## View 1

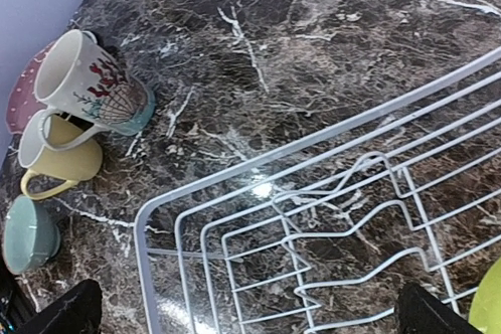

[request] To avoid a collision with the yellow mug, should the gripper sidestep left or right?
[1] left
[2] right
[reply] 2
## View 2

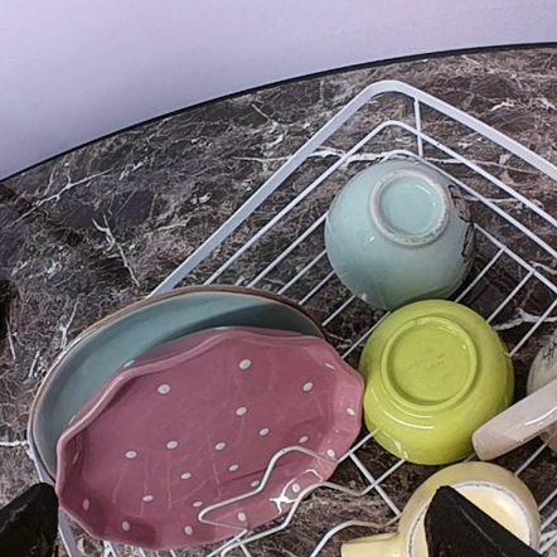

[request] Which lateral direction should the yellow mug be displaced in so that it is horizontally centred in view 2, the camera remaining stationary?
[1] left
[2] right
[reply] 1
